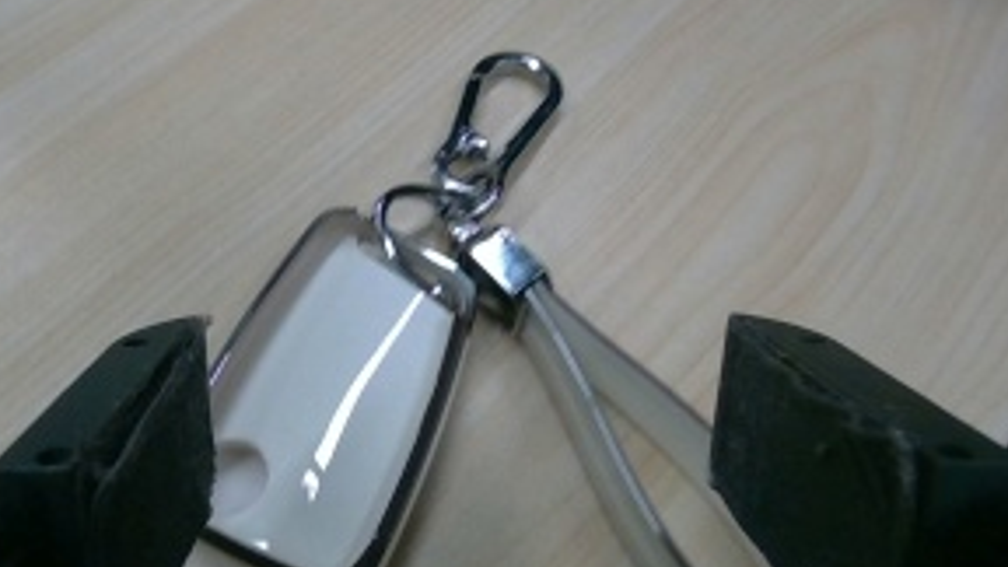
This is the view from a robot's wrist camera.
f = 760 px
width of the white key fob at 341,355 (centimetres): 4.1
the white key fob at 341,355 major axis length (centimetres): 6.0
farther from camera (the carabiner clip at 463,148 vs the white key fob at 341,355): carabiner clip
